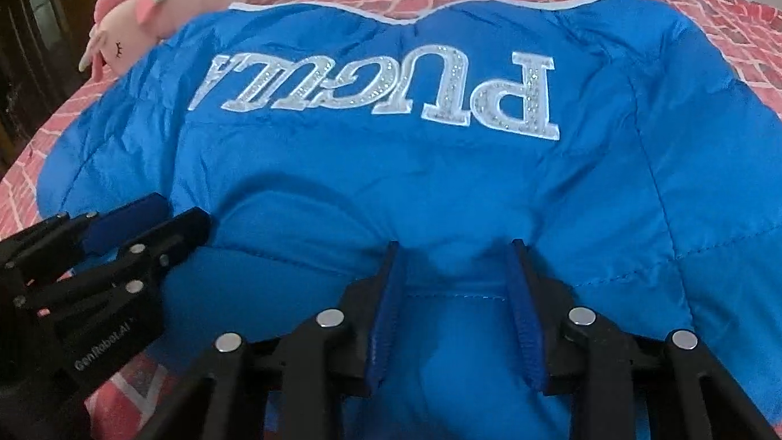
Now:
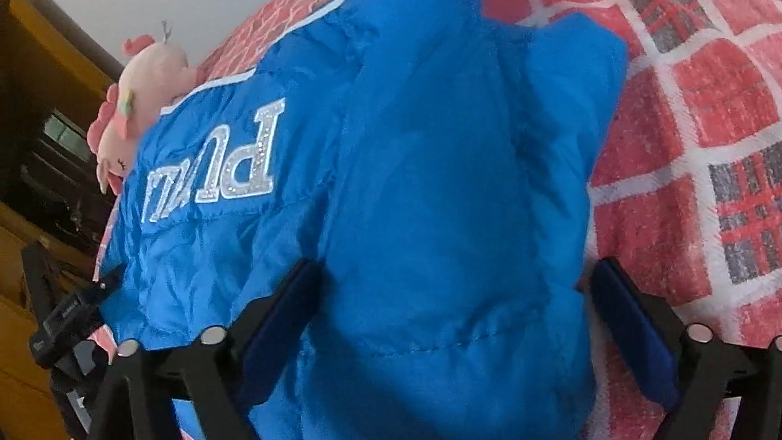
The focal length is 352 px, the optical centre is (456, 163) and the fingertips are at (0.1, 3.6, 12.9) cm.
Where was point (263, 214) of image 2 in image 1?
[551, 158]
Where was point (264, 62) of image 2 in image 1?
[485, 17]
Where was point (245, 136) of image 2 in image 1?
[499, 72]
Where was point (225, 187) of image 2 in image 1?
[484, 114]
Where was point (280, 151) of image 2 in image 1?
[556, 103]
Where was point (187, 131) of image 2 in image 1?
[304, 35]
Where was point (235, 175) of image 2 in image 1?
[500, 107]
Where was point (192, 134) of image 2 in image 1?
[318, 40]
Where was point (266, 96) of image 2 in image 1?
[512, 45]
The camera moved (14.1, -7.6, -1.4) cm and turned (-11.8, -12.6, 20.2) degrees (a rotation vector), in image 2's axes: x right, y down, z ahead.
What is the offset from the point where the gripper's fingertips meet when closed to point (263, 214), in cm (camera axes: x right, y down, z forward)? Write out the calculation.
Same point in image 1: (551, 158)
Lens distortion: significant, but it mostly cancels in the depth
Corrected for the turn = (551, 158) rotated by (11.8, 12.6, -20.2) degrees = (622, 30)
Shift in x = 622 - 263 = 359 px
Pixels from centre = 622 - 456 = 166 px
Depth = (focal length * move right - pixels from centre * move ahead) / shift = (352 * 14.1 - 166 * (-1.4)) / 359 = (4963.2 - (-232.4)) / 359 = 5195.6 / 359 = 14.5 cm
Right of the camera ≈ -9.0 cm
Down from the camera ≈ 2.4 cm
From the fingertips = (right, down, depth) - fingertips = (-9.0, 2.4, 14.5) - (0.1, 3.6, 12.9) = (-9.1, -1.2, 1.6) cm
Is that point where the fingertips would close? no
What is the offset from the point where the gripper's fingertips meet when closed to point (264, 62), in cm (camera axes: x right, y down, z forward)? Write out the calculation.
Same point in image 1: (485, 17)
Lens distortion: too large to triangulate
Estimated depth ≈ 19.2 cm
Right of the camera ≈ -12.1 cm
Down from the camera ≈ -6.4 cm
From the fingertips = (right, down, depth) - fingertips = (-12.1, -6.4, 19.2) - (0.1, 3.6, 12.9) = (-12.2, -10.0, 6.3) cm
Is that point where the fingertips would close? no
